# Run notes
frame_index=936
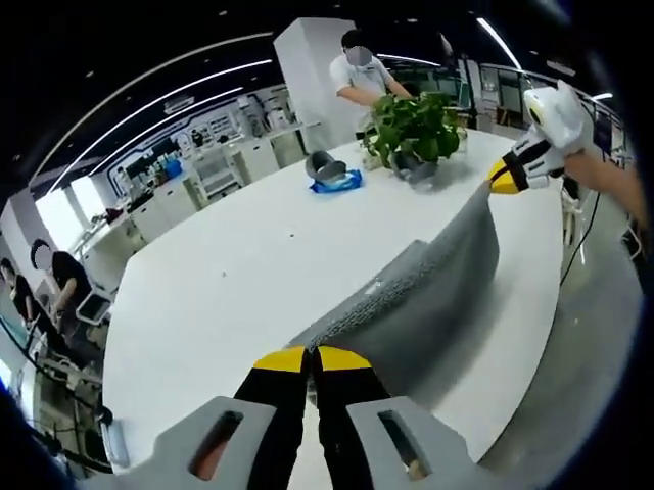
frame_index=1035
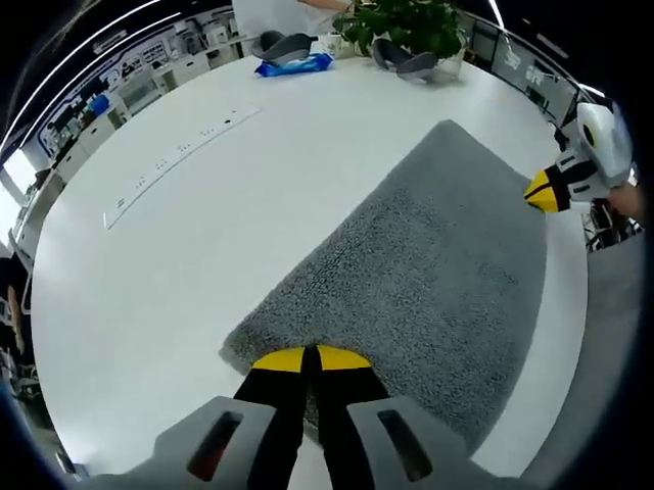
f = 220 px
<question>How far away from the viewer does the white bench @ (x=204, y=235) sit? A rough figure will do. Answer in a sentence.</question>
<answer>In this image, the depth of the white bench @ (x=204, y=235) is roughly 7 inches.</answer>
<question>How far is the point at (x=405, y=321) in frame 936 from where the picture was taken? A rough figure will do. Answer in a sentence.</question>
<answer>From the lens, the point at (x=405, y=321) in frame 936 is about 6 inches away.</answer>
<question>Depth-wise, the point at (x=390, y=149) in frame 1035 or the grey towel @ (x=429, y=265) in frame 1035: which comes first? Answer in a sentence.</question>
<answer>Of the point at (x=390, y=149) in frame 1035 and the grey towel @ (x=429, y=265) in frame 1035, the one in front from the camera's view is the grey towel @ (x=429, y=265) in frame 1035.</answer>
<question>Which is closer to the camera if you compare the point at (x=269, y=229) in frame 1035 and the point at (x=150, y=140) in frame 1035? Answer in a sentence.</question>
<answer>In the comparison between the point at (x=269, y=229) in frame 1035 and the point at (x=150, y=140) in frame 1035, the closer to the camera is the point at (x=269, y=229) in frame 1035.</answer>
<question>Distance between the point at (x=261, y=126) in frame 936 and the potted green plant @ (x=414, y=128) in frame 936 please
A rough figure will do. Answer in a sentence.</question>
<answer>Taking depth into account, the point at (x=261, y=126) in frame 936 and the potted green plant @ (x=414, y=128) in frame 936 are 122 inches apart.</answer>
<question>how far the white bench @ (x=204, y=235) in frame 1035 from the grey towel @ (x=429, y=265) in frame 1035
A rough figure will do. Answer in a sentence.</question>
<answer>Measured in 3D, the distance from the white bench @ (x=204, y=235) in frame 1035 to the grey towel @ (x=429, y=265) in frame 1035 is 7 inches.</answer>
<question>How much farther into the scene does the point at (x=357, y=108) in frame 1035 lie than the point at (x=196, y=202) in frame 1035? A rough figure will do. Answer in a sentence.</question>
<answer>Along the optical axis, the point at (x=357, y=108) in frame 1035 is offset behind the point at (x=196, y=202) in frame 1035 by 3 inches.</answer>
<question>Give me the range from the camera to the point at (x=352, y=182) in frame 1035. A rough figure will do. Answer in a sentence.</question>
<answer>Along the camera's viewing axis, the point at (x=352, y=182) in frame 1035 is 7 inches out.</answer>
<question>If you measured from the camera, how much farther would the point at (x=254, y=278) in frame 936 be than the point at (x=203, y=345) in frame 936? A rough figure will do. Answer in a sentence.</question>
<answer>The point at (x=254, y=278) in frame 936 is farther from the camera than the point at (x=203, y=345) in frame 936 by 5 inches.</answer>
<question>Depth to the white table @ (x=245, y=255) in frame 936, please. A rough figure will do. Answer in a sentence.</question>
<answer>The depth of the white table @ (x=245, y=255) in frame 936 is 21 inches.</answer>
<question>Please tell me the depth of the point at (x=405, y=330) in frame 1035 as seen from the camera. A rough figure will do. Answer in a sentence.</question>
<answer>Measured from the camera, the point at (x=405, y=330) in frame 1035 is 5 inches away.</answer>
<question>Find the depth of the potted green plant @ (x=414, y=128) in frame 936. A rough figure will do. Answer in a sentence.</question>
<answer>The distance from the camera to the potted green plant @ (x=414, y=128) in frame 936 comes out to 22 inches.</answer>
